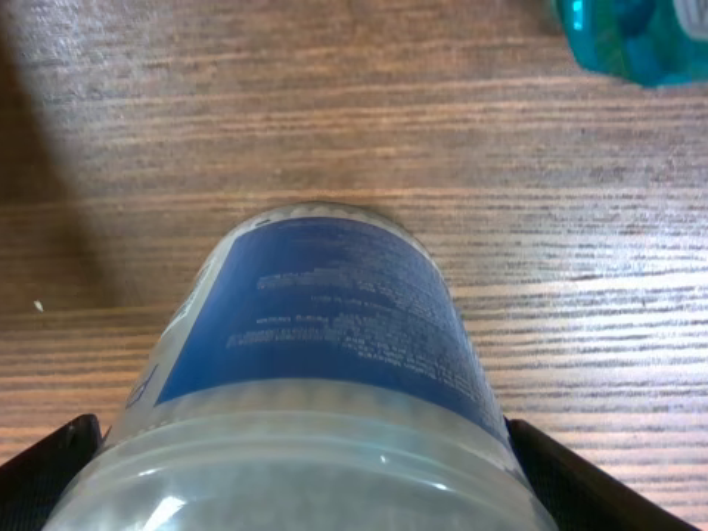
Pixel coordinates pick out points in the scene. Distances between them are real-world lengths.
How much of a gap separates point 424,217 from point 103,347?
0.108 metres

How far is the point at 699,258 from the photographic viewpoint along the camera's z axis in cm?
13.2

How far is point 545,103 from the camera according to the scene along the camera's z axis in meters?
0.113

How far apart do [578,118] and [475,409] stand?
0.076m

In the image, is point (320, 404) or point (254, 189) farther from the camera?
point (254, 189)

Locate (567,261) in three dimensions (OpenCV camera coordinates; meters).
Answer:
(0.056, -0.001, 0.132)

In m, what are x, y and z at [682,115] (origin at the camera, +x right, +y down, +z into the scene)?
(0.074, -0.034, 0.114)

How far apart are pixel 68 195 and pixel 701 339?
0.181 m

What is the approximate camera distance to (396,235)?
0.396ft

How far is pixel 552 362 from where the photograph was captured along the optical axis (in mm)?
149

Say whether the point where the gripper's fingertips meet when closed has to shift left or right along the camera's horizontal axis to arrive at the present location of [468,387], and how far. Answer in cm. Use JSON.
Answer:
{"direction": "right", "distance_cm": 2.7}

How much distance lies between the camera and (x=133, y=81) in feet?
0.358

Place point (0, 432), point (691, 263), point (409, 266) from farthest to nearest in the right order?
point (0, 432)
point (691, 263)
point (409, 266)

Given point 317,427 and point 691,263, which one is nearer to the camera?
point 317,427

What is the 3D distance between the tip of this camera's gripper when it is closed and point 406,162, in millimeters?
68

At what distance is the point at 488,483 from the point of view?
62 mm

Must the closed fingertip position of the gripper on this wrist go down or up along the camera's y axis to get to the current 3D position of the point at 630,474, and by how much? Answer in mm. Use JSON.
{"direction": "down", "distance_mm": 37}

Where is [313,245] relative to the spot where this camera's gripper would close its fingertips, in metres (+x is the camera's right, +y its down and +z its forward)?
(0.001, -0.039, 0.004)

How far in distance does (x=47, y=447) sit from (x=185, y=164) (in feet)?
0.239

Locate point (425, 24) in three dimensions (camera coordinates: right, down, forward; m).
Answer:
(0.015, -0.052, 0.104)

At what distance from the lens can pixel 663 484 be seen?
17.5cm

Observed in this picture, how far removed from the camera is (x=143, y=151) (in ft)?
0.385

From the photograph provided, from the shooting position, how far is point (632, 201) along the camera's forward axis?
12.4cm

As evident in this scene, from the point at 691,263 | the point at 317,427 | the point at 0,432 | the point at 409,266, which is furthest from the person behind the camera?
the point at 0,432

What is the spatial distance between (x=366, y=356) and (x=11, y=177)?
11.3 cm

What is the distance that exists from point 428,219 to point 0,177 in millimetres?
115

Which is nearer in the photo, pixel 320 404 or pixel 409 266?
pixel 320 404
